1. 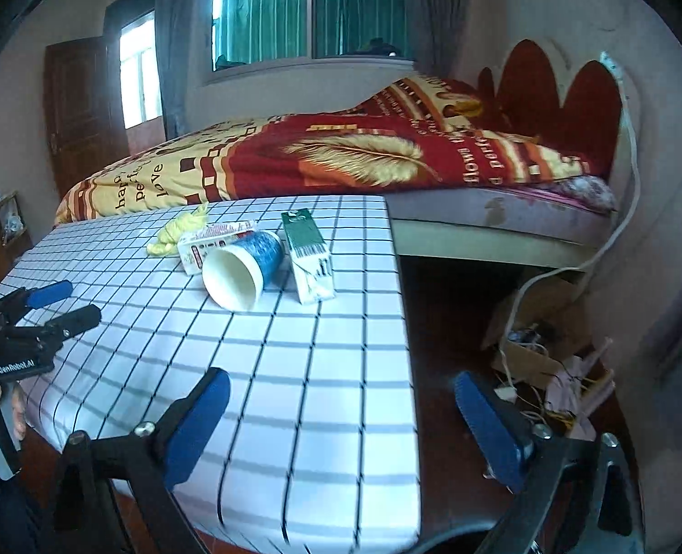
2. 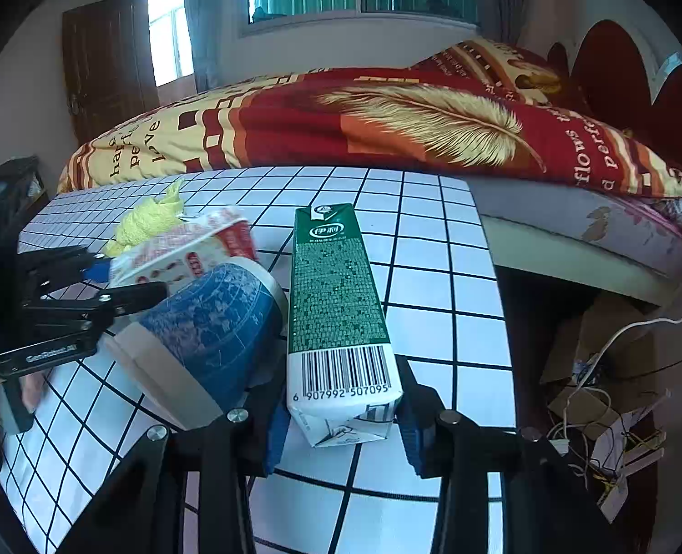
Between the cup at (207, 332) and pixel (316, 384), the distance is 5.4 centimetres.
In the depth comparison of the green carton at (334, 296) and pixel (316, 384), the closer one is pixel (316, 384).
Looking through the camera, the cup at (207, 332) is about 10.8 centimetres away.
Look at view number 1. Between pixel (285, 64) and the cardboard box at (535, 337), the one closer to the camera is the cardboard box at (535, 337).
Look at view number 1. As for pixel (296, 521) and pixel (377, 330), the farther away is pixel (377, 330).
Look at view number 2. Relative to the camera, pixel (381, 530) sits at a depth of 8.3 centimetres.
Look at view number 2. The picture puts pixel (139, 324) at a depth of 9.4 centimetres.
